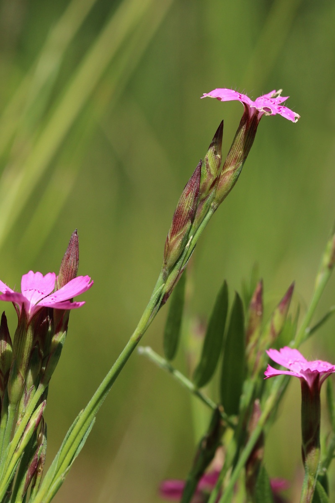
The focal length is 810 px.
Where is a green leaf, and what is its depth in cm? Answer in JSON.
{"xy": [233, 359], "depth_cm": 13.8}
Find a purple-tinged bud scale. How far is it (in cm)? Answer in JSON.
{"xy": [181, 221], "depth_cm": 11.4}
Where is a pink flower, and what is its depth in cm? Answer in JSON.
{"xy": [258, 103], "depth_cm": 12.1}
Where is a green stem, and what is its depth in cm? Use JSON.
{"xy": [183, 380], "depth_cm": 14.8}
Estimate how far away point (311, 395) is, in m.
0.120
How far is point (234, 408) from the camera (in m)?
0.139
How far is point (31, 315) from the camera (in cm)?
11.3
